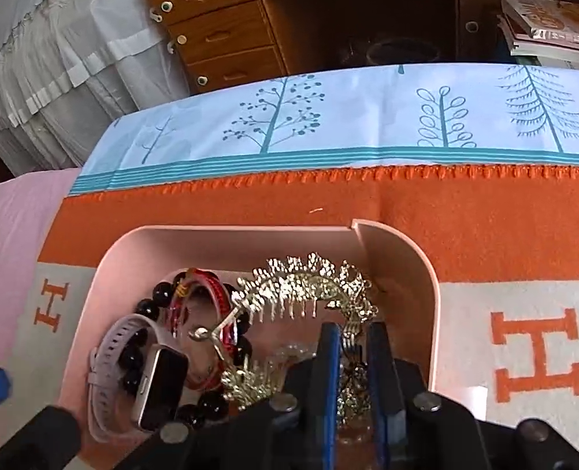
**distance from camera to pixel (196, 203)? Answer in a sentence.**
From where the picture was taken, pixel (196, 203) is about 24.6 centimetres away.

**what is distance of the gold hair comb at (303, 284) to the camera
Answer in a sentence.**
The distance between the lens and the gold hair comb at (303, 284) is 14.1 centimetres.

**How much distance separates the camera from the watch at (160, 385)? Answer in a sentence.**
The watch at (160, 385) has a depth from the camera of 14.5 centimetres.

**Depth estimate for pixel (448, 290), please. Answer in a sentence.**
Pixel (448, 290) appears at a camera distance of 15.7 centimetres.

